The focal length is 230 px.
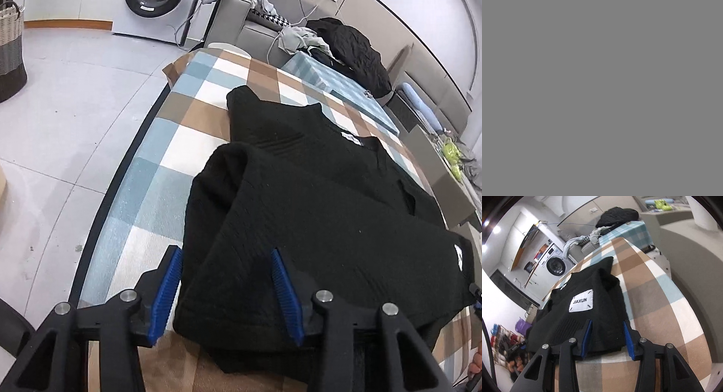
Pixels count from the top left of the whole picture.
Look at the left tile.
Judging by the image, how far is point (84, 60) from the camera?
1166 mm

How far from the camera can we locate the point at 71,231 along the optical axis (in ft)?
1.985

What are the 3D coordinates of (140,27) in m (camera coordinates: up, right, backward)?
(1.463, -0.838, -1.493)

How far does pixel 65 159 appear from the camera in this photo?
72.7cm

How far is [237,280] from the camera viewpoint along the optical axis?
13.0 cm

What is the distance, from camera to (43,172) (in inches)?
25.73

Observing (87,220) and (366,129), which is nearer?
(366,129)

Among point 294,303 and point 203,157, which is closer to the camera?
point 294,303

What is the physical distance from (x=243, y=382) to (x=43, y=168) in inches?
37.96

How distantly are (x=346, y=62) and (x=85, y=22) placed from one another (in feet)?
8.212

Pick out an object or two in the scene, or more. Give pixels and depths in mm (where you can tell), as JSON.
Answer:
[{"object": "dark jacket", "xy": [352, 53], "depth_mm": 1520}, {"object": "black textured garment", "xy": [318, 200]}, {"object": "checked table cover", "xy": [157, 181], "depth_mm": 197}]

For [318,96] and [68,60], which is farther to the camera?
[68,60]

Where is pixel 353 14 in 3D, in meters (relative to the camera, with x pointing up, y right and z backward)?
(2.006, 1.297, -1.782)

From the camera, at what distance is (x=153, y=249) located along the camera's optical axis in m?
0.161

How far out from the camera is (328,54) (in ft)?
4.592

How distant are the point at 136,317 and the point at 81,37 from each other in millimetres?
2412

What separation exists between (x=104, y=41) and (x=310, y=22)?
5.958 ft

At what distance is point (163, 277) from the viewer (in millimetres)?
89
